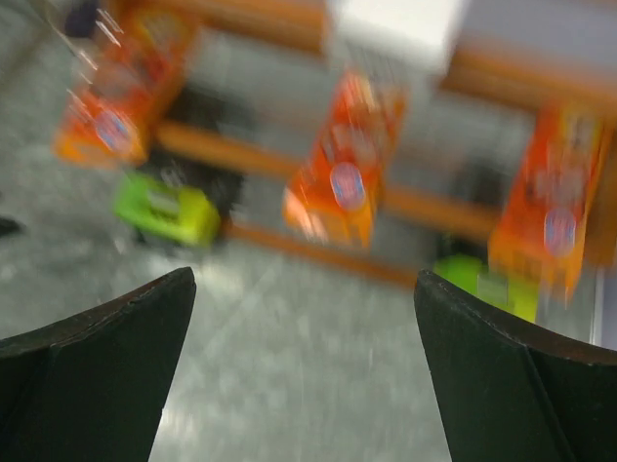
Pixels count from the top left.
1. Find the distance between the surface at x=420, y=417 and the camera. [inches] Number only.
17.2
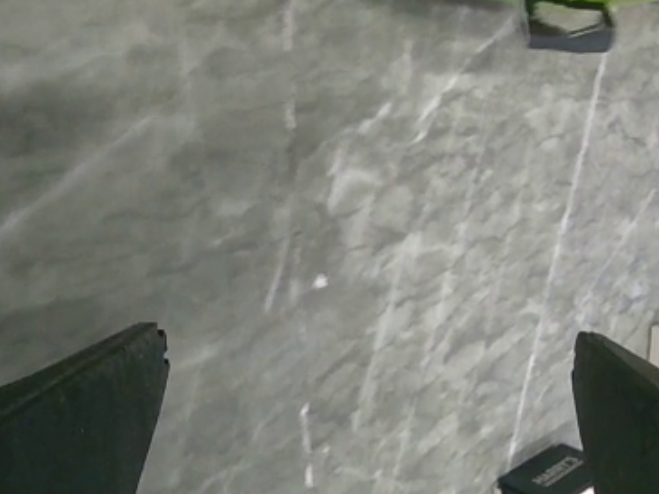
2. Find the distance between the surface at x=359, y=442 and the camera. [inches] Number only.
10.4
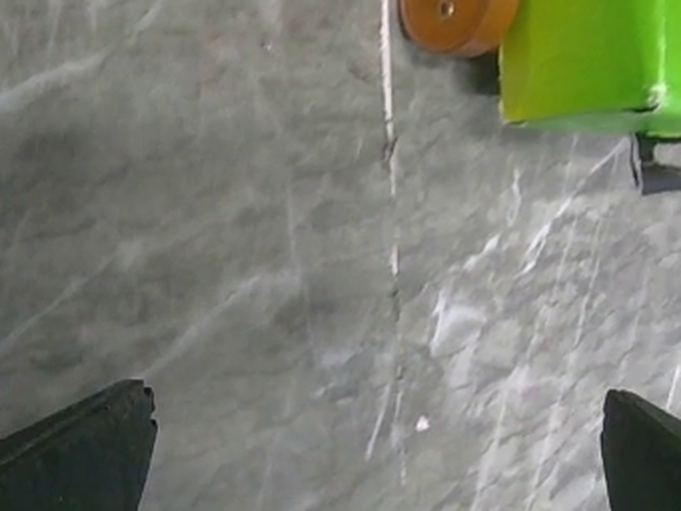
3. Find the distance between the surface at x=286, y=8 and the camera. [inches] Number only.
8.6
